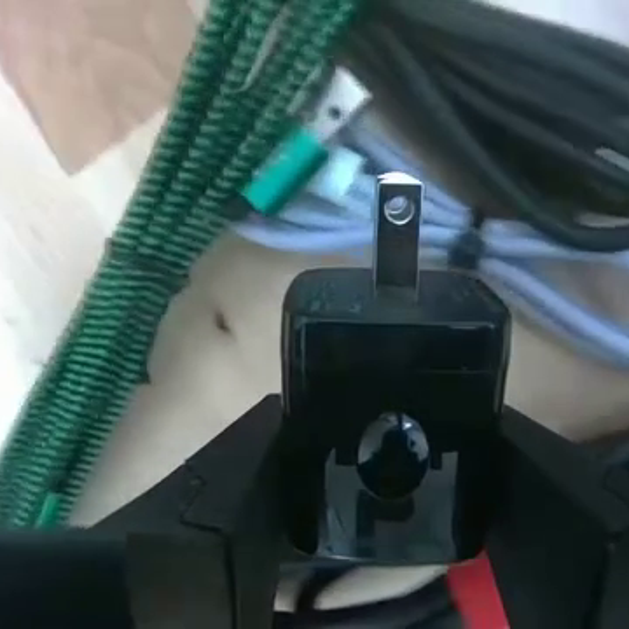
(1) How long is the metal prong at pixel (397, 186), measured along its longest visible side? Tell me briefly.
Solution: About 1.7 centimetres, I think.
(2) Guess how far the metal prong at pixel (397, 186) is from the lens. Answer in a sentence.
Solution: The camera is 8.0 centimetres from the metal prong at pixel (397, 186).
